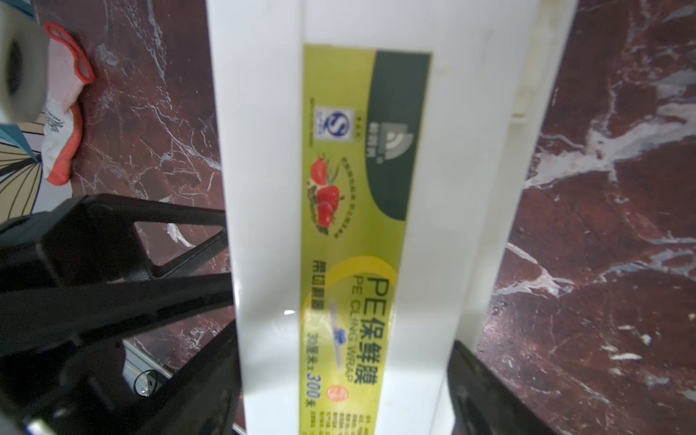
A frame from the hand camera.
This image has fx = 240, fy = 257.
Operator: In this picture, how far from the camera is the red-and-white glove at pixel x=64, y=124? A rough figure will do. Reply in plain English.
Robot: Maybe 30 cm.
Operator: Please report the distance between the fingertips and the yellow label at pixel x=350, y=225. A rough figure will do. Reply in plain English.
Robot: The fingertips are 5 cm from the yellow label at pixel x=350, y=225.
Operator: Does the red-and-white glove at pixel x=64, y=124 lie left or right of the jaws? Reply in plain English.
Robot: Left!
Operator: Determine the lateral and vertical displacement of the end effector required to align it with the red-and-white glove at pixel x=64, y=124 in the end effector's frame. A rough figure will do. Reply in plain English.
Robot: Aligning the claw with the red-and-white glove at pixel x=64, y=124 in the gripper's own frame takes 34 cm left and 5 cm up.
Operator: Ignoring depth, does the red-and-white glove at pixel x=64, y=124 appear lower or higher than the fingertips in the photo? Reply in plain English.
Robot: In the photo, the red-and-white glove at pixel x=64, y=124 appears higher than the fingertips.
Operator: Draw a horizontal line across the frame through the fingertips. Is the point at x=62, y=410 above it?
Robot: No.
